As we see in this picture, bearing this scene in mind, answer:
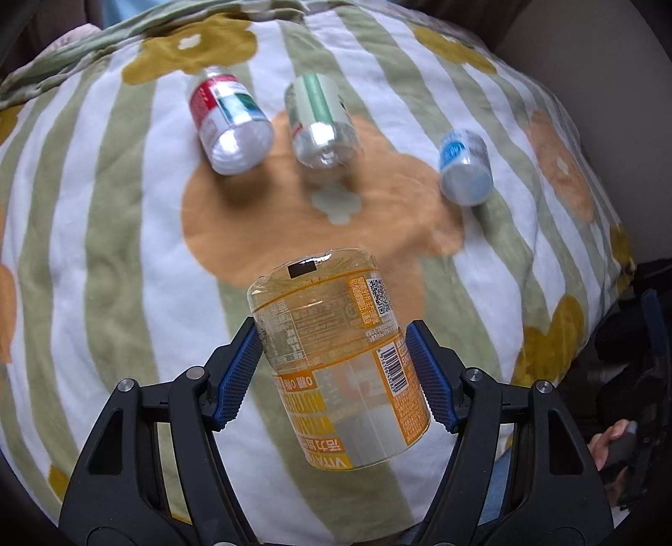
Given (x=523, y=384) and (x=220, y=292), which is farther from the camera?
(x=523, y=384)

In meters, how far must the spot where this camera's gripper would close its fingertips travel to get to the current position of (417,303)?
0.11

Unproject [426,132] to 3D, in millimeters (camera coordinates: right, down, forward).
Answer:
(121, -166, 303)

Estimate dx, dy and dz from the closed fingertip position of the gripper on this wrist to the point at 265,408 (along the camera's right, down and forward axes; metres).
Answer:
(-0.051, 0.074, 0.029)

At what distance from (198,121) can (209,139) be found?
0.04 metres

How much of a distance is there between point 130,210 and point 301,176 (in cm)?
17.5

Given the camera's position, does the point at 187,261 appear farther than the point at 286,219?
No

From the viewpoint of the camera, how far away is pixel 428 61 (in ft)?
1.16

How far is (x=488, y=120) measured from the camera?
0.36 meters

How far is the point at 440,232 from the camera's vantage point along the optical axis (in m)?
0.24

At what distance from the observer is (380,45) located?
34.3 cm

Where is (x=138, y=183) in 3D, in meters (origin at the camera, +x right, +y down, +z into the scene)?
(-0.199, -0.075, 0.198)

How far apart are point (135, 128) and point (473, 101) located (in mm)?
532

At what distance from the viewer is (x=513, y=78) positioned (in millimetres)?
421

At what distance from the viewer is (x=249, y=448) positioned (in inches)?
5.60

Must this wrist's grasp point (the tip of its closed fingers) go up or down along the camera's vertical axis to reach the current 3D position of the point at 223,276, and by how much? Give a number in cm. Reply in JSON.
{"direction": "up", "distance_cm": 2.0}

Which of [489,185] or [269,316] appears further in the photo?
[489,185]

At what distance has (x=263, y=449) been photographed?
0.14 m

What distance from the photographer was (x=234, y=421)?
14.9 cm

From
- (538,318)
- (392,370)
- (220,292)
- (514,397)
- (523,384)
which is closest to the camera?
(514,397)

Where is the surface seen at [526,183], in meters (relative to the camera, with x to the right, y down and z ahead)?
(0.296, -0.116, 0.313)

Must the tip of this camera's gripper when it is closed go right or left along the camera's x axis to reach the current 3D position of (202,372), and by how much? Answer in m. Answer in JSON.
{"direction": "left", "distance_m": 0.044}

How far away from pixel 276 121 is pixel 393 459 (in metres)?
0.35

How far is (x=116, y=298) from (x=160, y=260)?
0.180 ft

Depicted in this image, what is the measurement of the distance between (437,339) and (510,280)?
117 millimetres

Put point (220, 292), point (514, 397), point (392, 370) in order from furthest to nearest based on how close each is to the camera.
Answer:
point (220, 292) > point (392, 370) > point (514, 397)

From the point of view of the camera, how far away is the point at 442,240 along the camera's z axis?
24.2cm
